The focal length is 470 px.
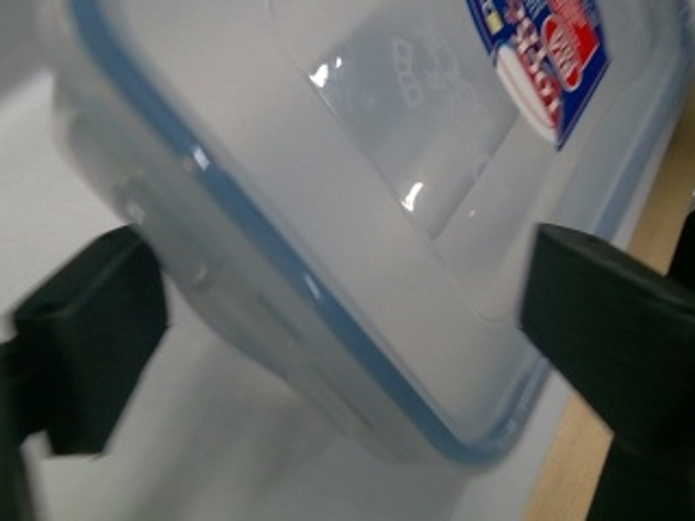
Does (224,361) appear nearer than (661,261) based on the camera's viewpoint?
Yes

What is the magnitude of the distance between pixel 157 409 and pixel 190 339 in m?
0.023

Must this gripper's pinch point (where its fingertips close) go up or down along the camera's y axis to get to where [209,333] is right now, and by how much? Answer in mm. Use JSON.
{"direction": "down", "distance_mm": 22}

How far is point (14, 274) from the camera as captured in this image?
14.1cm

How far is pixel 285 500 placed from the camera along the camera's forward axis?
5.43 inches

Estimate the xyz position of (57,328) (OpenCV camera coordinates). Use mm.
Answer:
(-43, 10, 66)

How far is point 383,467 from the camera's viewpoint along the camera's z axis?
0.150m

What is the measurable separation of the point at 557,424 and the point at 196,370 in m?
0.128

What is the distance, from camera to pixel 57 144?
0.150 meters

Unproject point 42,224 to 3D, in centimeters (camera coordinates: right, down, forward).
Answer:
(-10.2, -1.2, 14.9)

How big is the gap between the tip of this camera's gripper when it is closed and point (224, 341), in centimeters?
6.2

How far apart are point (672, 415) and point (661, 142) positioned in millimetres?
232

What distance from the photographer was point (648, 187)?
0.239 m

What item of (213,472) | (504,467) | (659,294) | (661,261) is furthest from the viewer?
(661,261)

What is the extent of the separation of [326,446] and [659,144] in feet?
0.750

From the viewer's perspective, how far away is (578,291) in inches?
3.47

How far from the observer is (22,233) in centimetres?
14.6

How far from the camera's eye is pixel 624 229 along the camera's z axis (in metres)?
0.223

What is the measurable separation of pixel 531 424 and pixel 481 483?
0.096 ft

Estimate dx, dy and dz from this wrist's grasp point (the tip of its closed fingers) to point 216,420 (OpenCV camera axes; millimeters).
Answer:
(-42, 47, 29)

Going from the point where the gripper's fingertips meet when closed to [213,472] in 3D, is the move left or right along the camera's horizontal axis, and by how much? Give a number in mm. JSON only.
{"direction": "left", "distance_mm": 41}

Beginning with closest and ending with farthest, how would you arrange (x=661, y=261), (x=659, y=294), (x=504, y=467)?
1. (x=659, y=294)
2. (x=504, y=467)
3. (x=661, y=261)

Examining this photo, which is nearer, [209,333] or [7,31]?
[209,333]

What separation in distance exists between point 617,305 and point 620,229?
0.537ft

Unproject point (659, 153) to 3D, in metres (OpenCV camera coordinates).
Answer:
(0.158, -0.055, 0.251)

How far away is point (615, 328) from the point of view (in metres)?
0.080

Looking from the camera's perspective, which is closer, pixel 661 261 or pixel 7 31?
pixel 7 31
